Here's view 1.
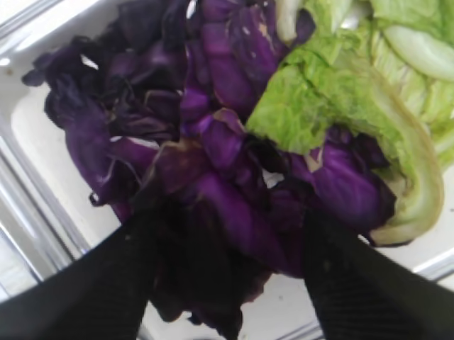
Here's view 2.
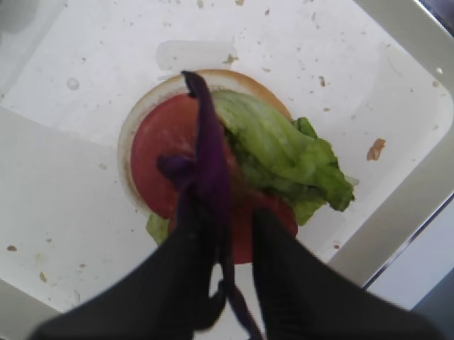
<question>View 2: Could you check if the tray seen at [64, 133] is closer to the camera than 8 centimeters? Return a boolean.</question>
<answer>false</answer>
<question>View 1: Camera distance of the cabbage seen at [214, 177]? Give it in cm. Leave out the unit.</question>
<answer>12.5</answer>
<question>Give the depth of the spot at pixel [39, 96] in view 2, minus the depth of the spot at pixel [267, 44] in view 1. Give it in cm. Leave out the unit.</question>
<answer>5.2</answer>
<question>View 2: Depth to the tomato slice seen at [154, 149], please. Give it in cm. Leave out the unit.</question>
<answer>15.1</answer>
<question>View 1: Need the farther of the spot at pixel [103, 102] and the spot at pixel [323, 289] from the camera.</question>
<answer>spot at pixel [103, 102]</answer>
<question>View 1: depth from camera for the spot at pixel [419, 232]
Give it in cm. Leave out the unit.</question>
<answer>12.2</answer>
